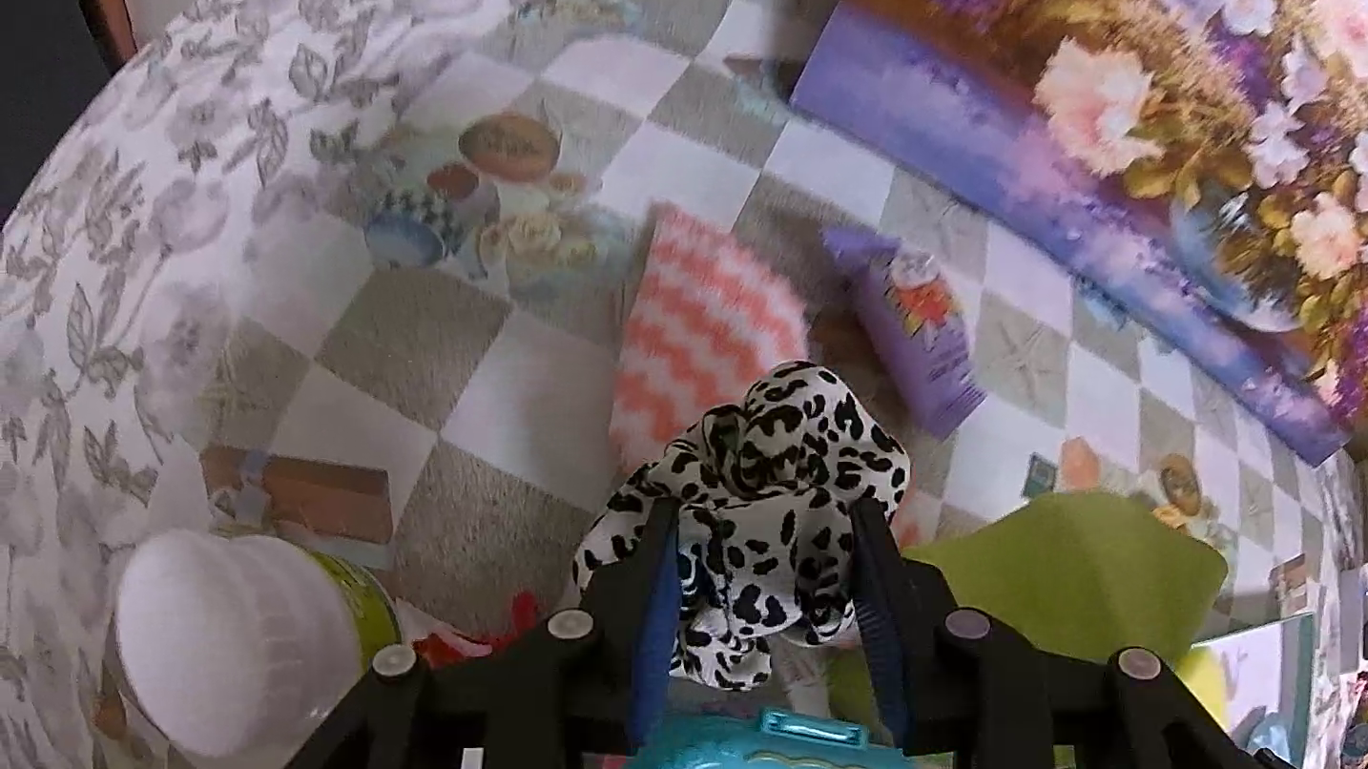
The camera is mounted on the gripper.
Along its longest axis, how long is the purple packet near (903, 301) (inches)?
Somewhere around 3.8 in.
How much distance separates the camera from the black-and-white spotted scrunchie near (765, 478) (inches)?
Maybe 4.7 in.
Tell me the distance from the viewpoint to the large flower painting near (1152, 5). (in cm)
About 20.8 cm.
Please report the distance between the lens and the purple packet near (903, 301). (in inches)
I'd estimate 9.2 in.
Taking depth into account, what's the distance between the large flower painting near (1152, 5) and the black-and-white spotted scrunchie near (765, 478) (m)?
The distance is about 0.303 m.
